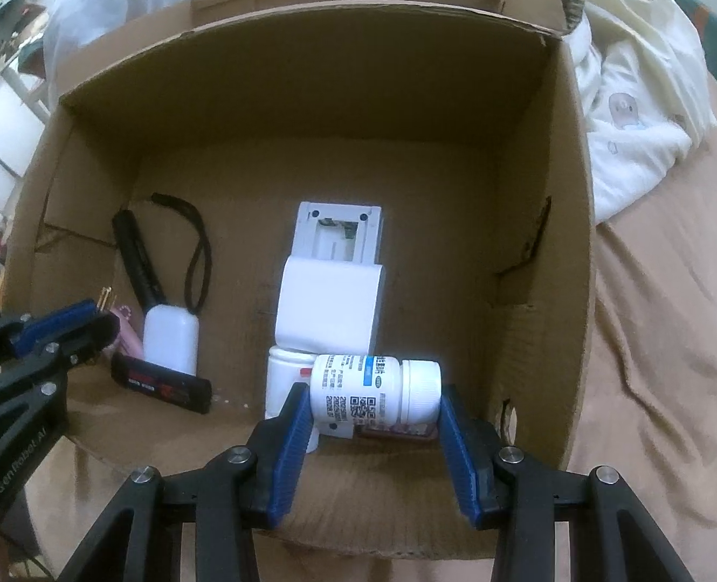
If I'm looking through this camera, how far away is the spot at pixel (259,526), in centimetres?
6.0
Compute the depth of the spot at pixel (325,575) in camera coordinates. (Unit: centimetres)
13.5
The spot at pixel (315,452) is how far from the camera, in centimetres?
14.2
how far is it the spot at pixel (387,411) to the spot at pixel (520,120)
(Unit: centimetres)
14.6
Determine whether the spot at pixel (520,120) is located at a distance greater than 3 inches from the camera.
Yes.
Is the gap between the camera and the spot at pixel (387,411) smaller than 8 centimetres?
No.
